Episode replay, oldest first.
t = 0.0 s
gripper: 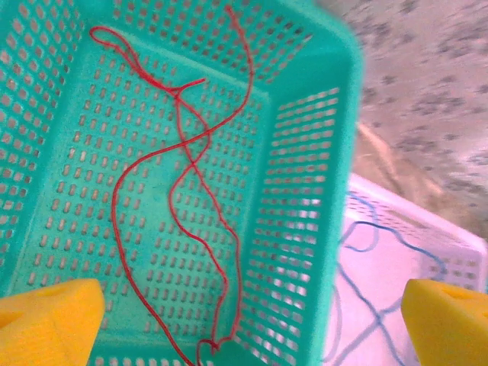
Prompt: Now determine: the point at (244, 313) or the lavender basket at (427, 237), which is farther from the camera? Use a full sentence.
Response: Between the point at (244, 313) and the lavender basket at (427, 237), the one lying at greater depth is the lavender basket at (427, 237).

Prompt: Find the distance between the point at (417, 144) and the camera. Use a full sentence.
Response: Looking through the camera, the point at (417, 144) is about 39.7cm away.

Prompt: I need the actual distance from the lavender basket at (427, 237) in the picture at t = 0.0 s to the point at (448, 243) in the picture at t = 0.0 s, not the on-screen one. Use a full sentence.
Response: Going straight from the lavender basket at (427, 237) in the picture at t = 0.0 s to the point at (448, 243) in the picture at t = 0.0 s covers 2.7cm.

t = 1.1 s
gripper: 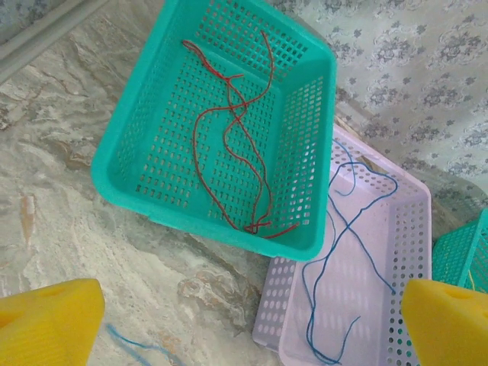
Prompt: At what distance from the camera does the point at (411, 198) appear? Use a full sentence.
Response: The range from the camera to the point at (411, 198) is 54.9cm.

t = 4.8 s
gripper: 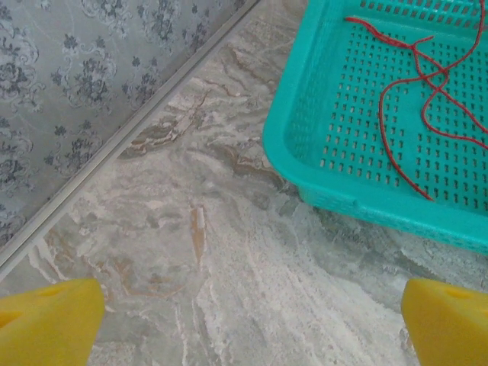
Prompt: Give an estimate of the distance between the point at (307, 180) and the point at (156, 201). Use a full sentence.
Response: Measured point to point, the point at (307, 180) and the point at (156, 201) are 16.1cm apart.

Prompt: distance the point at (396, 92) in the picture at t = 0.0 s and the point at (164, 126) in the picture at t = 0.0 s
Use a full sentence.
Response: The segment joining the point at (396, 92) in the picture at t = 0.0 s and the point at (164, 126) in the picture at t = 0.0 s has a length of 25.6cm.

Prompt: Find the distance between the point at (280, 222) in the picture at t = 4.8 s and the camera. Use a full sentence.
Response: Along the camera's viewing axis, the point at (280, 222) in the picture at t = 4.8 s is 26.8cm out.

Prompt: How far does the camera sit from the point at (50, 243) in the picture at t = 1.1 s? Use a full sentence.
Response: In camera coordinates, the point at (50, 243) in the picture at t = 1.1 s has a depth of 31.7cm.

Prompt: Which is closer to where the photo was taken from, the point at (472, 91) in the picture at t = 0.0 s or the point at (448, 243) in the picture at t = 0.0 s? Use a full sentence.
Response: Of the point at (472, 91) in the picture at t = 0.0 s and the point at (448, 243) in the picture at t = 0.0 s, the shallower in depth is the point at (472, 91) in the picture at t = 0.0 s.

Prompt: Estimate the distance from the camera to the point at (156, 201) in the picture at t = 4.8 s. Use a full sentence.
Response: From the lens, the point at (156, 201) in the picture at t = 4.8 s is about 27.7cm away.

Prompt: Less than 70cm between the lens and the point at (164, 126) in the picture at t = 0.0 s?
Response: yes

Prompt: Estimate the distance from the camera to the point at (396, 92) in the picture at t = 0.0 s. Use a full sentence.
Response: The point at (396, 92) in the picture at t = 0.0 s has a depth from the camera of 33.2cm.

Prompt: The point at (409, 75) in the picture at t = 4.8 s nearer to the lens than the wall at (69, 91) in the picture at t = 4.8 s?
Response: no

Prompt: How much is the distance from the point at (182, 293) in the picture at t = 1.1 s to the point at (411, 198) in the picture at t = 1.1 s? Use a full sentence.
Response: The distance of the point at (182, 293) in the picture at t = 1.1 s from the point at (411, 198) in the picture at t = 1.1 s is about 43.7cm.

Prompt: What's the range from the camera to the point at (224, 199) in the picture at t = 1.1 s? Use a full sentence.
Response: The depth of the point at (224, 199) in the picture at t = 1.1 s is 42.6cm.

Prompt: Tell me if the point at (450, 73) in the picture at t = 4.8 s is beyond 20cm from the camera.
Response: yes

